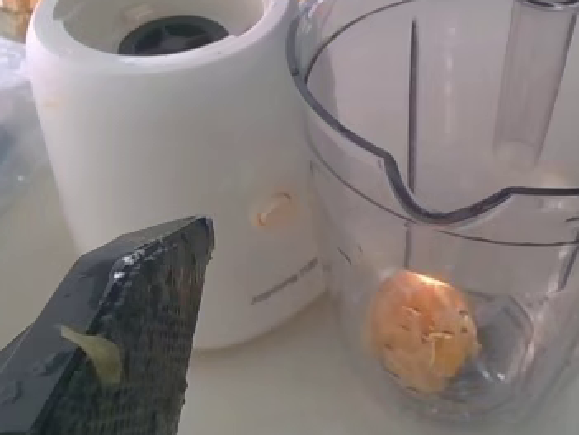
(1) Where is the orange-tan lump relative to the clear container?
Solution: It's inside the clear container, at the bottom.
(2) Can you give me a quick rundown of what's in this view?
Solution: A white appliance base with a round opening on top stands on a light surface, next to a clear plastic jug with a pouring lip. A rough orange-tan lump sits in the bottom of the jug. A dark ridged gripper finger with a pale scrap stuck to it comes in from the lower left.
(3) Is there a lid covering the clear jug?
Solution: No, it's open.
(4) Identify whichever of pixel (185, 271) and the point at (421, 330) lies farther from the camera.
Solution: The point at (421, 330).
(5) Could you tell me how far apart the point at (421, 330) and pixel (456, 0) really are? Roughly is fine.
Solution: 5 inches.
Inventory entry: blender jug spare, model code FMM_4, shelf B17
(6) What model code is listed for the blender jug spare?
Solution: FMM_4
